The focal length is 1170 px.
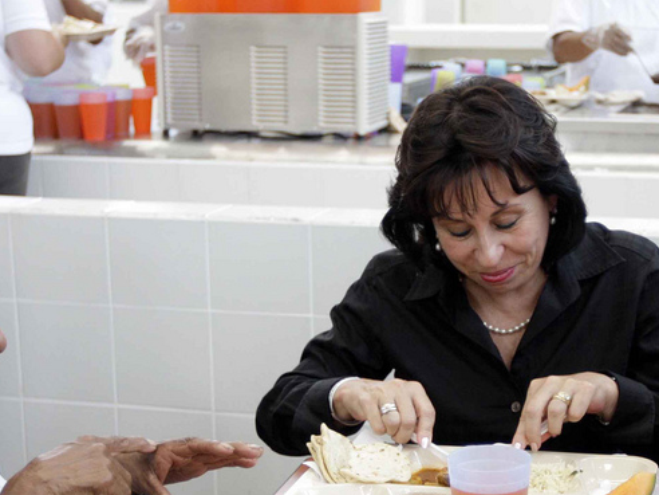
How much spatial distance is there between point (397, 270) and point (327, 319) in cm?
53

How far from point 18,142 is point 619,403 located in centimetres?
226

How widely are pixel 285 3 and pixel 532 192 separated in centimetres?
197

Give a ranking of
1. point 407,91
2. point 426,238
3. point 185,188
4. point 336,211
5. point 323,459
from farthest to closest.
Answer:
point 407,91 → point 185,188 → point 336,211 → point 426,238 → point 323,459

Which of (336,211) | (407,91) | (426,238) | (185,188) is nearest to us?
(426,238)

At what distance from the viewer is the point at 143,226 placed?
8.38 ft

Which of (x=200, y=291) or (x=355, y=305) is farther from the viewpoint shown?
(x=200, y=291)

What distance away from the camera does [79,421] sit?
2719mm

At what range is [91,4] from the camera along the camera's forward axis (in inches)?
204

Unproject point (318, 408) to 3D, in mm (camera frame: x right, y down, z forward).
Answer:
(-17, 243, 1773)

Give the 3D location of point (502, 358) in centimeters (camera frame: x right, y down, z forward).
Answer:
(28, 18, 189)

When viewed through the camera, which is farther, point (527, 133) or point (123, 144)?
point (123, 144)

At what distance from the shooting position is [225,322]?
2.56 metres

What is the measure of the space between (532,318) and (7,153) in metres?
2.02

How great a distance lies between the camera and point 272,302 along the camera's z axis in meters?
2.51

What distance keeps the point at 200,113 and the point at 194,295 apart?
4.18 ft

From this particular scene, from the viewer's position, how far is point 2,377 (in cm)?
275

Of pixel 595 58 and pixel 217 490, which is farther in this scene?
pixel 595 58

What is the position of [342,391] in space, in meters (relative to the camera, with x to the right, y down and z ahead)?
(0.02, 0.21, 1.74)

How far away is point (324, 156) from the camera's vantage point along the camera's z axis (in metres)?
3.38

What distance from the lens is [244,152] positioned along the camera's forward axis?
3493mm

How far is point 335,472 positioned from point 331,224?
931mm

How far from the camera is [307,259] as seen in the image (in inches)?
97.0
